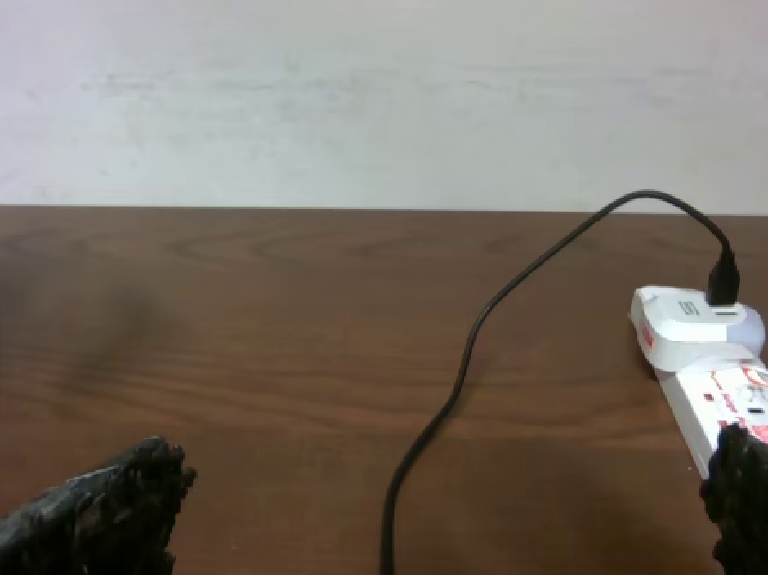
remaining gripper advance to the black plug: 9.0 in
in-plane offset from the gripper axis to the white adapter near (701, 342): 6.4 in right and 3.5 in down
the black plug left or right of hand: right
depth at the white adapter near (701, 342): 12.6 in
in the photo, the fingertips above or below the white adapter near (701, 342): below
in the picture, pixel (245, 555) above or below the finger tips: below
